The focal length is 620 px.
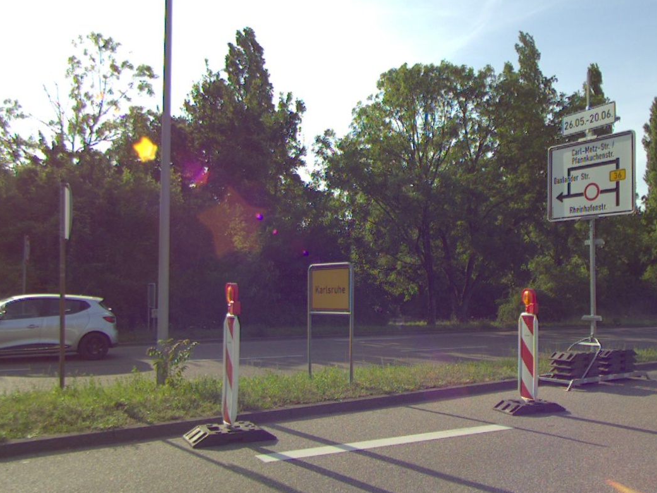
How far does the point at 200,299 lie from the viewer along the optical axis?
24592mm

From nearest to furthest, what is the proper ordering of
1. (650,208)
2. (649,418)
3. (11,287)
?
(649,418) < (11,287) < (650,208)

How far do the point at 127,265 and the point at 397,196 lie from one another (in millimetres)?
12286

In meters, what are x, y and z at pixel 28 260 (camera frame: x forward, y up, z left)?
(19.97, -0.46, 9.39)

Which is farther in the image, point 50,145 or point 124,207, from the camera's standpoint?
point 50,145

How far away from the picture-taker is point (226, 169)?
3135cm

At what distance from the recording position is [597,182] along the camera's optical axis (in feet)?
33.0

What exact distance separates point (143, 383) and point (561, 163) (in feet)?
24.9

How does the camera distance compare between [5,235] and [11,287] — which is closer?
[11,287]

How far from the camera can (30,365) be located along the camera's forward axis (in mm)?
12647

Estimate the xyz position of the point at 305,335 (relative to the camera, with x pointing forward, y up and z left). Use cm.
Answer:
(2040, -283, 75)

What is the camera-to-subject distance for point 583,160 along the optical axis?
10323 millimetres

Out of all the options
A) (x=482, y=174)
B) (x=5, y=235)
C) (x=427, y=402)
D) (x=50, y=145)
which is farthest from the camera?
(x=482, y=174)

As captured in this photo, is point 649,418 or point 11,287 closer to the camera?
point 649,418

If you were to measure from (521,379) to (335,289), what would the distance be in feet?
9.40

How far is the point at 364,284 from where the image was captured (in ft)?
110

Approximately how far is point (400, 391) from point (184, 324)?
12603 millimetres

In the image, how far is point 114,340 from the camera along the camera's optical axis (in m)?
14.5

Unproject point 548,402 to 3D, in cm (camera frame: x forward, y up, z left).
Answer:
(756, -188, -275)

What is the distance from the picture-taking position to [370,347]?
53.7ft

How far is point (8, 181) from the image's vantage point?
2367 cm

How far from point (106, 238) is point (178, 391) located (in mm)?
16326

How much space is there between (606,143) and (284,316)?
57.2 feet
